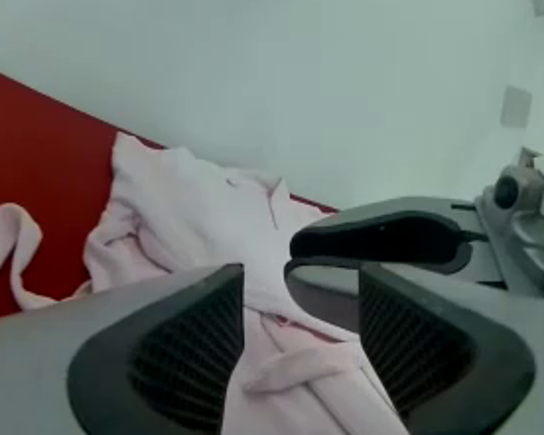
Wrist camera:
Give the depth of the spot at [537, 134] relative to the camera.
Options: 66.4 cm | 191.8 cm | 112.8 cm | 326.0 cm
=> 112.8 cm
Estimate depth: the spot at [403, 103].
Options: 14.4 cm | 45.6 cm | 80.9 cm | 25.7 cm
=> 80.9 cm
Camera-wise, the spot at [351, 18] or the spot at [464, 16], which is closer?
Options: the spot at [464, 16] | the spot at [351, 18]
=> the spot at [351, 18]
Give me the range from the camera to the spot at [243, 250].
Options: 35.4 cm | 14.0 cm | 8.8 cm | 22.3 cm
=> 35.4 cm
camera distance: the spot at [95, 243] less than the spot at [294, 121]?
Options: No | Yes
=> Yes
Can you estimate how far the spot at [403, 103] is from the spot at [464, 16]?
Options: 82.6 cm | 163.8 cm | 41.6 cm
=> 41.6 cm
